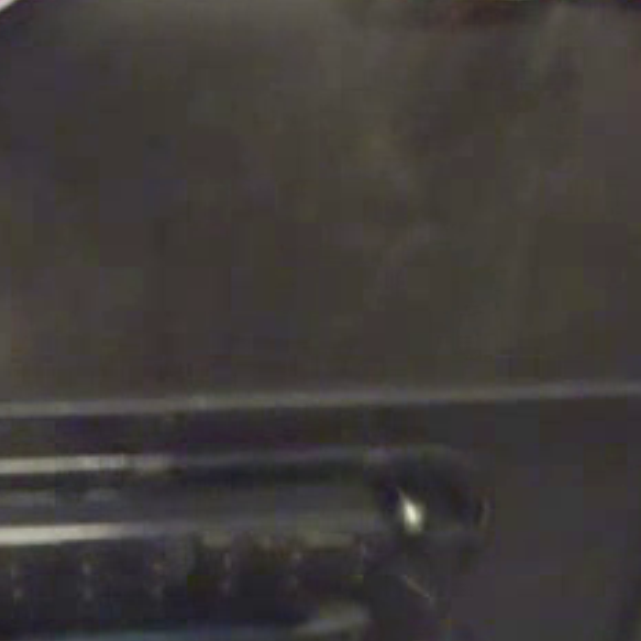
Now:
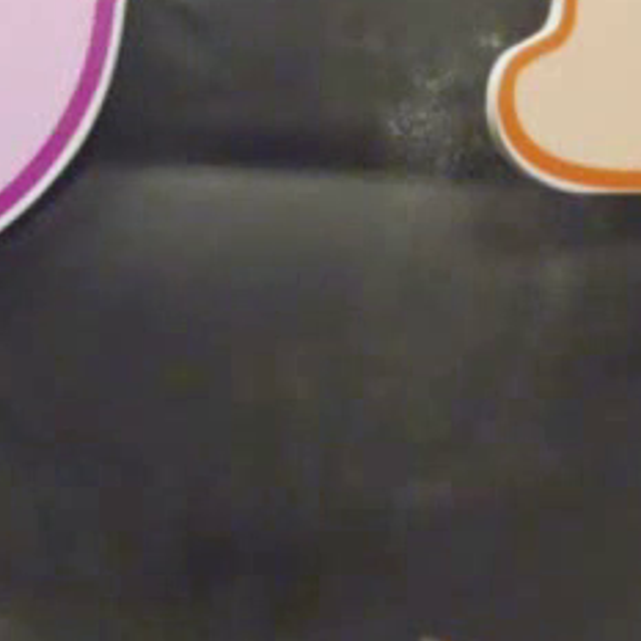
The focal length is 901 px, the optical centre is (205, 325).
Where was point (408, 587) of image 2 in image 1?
[294, 269]
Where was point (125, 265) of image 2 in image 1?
[98, 29]
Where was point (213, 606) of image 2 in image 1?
[152, 275]
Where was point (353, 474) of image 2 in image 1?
[254, 182]
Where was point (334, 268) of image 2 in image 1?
[244, 36]
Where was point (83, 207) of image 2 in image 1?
out of view
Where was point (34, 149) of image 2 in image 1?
out of view
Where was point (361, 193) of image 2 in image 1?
out of view
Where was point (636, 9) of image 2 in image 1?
out of view
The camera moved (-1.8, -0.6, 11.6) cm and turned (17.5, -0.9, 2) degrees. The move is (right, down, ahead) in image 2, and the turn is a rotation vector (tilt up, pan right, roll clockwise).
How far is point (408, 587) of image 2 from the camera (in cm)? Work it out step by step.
In image 1: (294, 269)
Lens distortion: too large to triangulate
Estimated depth ~ 27.7 cm
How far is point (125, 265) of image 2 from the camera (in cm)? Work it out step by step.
In image 1: (98, 29)
Lens distortion: too large to triangulate
Estimated depth ~ 25.4 cm
